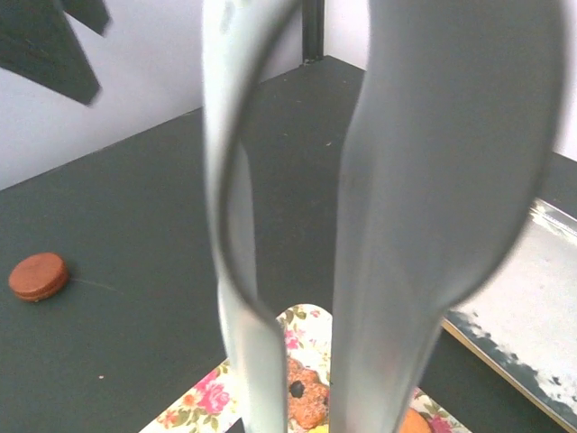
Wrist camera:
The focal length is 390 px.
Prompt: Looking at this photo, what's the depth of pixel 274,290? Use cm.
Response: 33.9 centimetres

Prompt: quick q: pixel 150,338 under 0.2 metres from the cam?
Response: no

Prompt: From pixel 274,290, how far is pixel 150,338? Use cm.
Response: 10.7 centimetres

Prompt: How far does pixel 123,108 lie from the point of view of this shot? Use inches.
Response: 22.5 inches

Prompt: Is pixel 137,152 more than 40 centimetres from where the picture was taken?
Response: yes

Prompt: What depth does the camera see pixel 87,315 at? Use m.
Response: 0.332 metres

